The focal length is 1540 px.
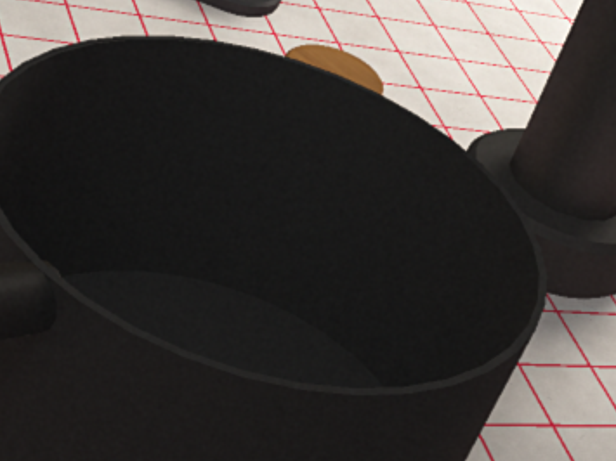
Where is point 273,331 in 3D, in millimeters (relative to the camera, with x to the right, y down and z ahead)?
(-14, 43, 652)

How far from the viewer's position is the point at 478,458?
631 mm

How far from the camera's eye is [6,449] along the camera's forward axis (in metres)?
0.496

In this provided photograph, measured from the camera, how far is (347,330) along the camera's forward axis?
2.143 feet

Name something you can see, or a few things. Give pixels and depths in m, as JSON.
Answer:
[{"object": "pot", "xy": [210, 260], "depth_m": 0.660}]

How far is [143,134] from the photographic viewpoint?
0.616 m

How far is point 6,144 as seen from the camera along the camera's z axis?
557mm

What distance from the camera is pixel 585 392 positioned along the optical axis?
2.265ft

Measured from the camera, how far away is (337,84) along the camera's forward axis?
61.1cm

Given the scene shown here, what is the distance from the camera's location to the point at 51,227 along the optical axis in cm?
61.8
